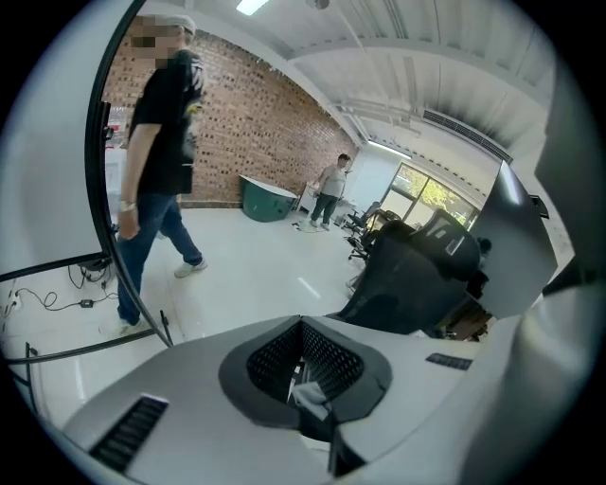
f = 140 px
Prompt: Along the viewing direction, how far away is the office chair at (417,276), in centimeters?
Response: 43.2 cm

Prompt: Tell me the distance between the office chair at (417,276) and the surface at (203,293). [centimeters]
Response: 154.5 cm

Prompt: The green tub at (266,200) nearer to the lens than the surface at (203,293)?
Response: no

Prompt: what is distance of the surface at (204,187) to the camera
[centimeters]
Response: 185.6 cm

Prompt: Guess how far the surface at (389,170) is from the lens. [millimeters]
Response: 3605 mm

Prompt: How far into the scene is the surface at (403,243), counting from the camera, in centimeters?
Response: 44.0 cm

